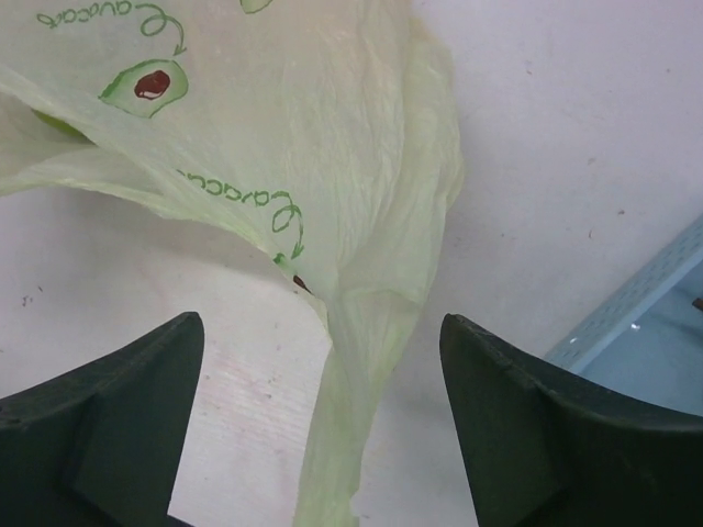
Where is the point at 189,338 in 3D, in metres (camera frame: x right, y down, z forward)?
(-0.045, 0.021, 0.132)

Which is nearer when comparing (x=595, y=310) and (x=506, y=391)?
(x=506, y=391)

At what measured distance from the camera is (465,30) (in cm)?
39.1

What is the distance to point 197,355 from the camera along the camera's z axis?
142 millimetres

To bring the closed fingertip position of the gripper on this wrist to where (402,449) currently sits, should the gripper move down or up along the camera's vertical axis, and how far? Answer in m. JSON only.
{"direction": "down", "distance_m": 0.121}

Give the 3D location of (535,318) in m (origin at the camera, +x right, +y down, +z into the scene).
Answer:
(0.137, 0.042, 0.363)

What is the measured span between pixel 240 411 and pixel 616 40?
16.43 inches

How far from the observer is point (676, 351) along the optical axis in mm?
353

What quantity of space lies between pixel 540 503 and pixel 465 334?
4.8 centimetres

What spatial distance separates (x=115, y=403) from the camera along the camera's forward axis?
0.086 meters

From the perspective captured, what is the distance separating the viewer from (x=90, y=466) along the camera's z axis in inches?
3.00

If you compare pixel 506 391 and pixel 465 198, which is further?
pixel 465 198

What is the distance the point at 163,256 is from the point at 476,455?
32.6cm

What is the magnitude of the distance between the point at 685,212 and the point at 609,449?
38.1 cm

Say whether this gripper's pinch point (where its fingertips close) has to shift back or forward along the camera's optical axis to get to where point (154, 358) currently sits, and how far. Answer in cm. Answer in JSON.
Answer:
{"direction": "back", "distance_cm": 4.5}

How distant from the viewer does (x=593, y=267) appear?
366 mm

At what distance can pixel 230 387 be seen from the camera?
367mm

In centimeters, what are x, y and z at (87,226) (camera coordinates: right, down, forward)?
(-22.0, -3.1, 38.5)

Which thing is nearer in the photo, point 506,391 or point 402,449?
point 506,391

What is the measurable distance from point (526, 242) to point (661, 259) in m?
0.089

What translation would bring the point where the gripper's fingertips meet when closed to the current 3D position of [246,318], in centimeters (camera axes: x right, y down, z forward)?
(-7.2, 2.5, 22.2)

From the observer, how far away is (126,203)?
1.267ft

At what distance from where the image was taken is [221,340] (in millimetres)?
370

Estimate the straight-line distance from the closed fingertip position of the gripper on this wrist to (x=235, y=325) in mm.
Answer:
239

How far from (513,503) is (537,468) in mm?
16
